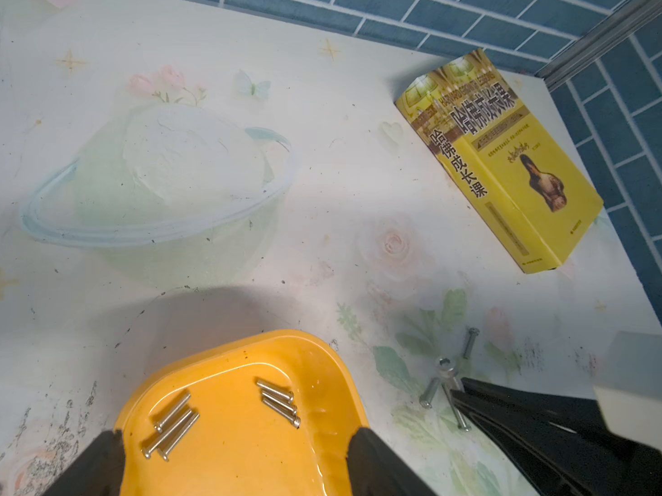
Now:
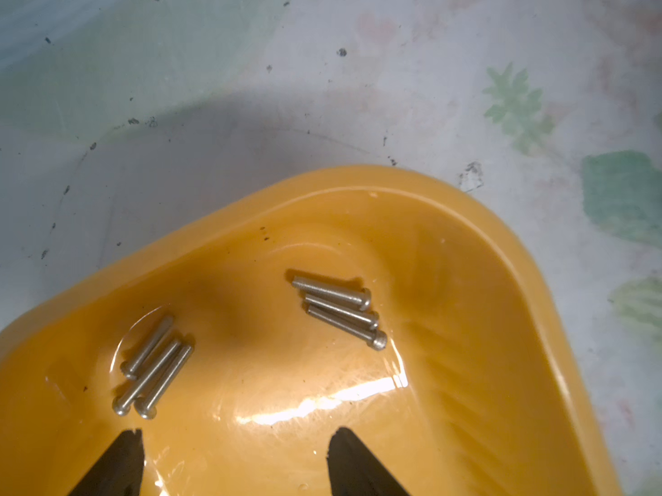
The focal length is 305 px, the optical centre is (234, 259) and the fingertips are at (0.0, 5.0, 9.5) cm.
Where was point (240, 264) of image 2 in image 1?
[230, 369]
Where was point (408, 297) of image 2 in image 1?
[309, 398]
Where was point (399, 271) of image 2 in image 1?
[306, 384]
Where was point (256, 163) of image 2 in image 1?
[243, 320]
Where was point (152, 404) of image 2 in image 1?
[170, 450]
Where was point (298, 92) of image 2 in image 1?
[264, 293]
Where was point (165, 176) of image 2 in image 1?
[198, 316]
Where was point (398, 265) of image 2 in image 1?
[305, 381]
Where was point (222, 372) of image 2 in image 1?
[213, 433]
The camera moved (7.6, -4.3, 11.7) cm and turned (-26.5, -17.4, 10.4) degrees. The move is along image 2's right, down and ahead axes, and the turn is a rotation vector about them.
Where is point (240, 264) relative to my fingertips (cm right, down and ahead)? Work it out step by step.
Match in image 1: (230, 369)
Lens distortion: small
With the camera's turn undone = (230, 369) rotated by (26.5, 17.4, -10.4) degrees = (331, 215)
Parallax in x = 331 − 240 = 91 px
Pixels from centre = 331 − 234 = 97 px
Depth = (focal length × move right − pixels from centre × move ahead) / parallax = (305 × 7.6 − 97 × 11.7) / 91 = (2318 − 1134.9) / 91 = 1183.1 / 91 = 13.0 cm
Right of the camera = (x − centre x) × depth / focal length = (240 − 234) × 13.0 / 305 = 0.3 cm
Down from the camera = (y − centre y) × depth / focal length = (264 − 259) × 13.0 / 305 = 0.2 cm
Offset = (right, down, depth) − fingertips = (0.3, 0.2, 13.0) − (0.0, 5.0, 9.5) = (0.3, -4.8, 3.5) cm
Would the fingertips close on that exact spot? no
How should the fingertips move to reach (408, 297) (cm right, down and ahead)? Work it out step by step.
Match in image 1: (309, 398)
Lens distortion: small, but non-square pixels can throw off triangulation
Depth ≈ 12.7 cm
Right of the camera = (x − centre x) × depth / focal length = (408 − 234) × 12.7 / 305 = 7.2 cm
Down from the camera = (y − centre y) × depth / focal length = (297 − 259) × 12.7 / 305 = 1.6 cm
Offset = (right, down, depth) − fingertips = (7.2, 1.6, 12.7) − (0.0, 5.0, 9.5) = (7.2, -3.4, 3.2) cm
Would the fingertips close on that exact spot? no
